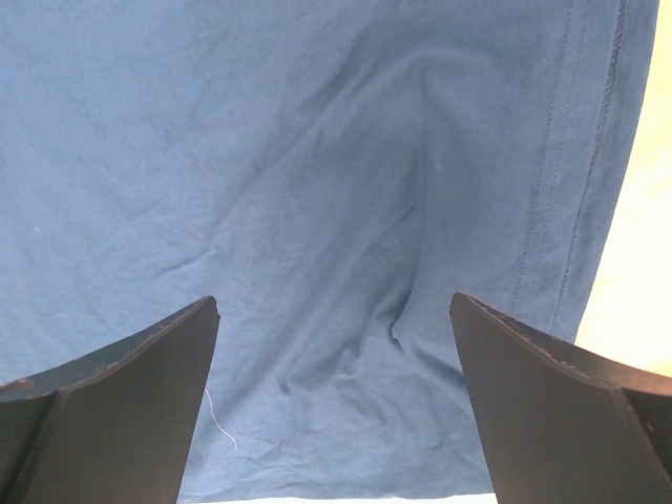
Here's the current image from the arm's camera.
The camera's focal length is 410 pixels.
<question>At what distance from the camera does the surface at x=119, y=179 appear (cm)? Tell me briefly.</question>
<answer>28.5 cm.</answer>
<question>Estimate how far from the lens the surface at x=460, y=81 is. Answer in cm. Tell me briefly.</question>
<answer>Estimated at 20.4 cm.</answer>
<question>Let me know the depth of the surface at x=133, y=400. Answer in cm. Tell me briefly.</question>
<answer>8.8 cm from the camera.</answer>
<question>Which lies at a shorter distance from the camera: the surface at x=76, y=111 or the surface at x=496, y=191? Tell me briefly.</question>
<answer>The closer one is the surface at x=496, y=191.</answer>
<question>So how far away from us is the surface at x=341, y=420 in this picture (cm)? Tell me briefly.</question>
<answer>The depth is 28.0 cm.</answer>
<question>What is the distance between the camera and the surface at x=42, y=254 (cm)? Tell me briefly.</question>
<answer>About 32.5 cm.</answer>
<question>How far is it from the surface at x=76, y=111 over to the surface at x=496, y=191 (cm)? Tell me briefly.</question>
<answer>approx 27.9 cm</answer>
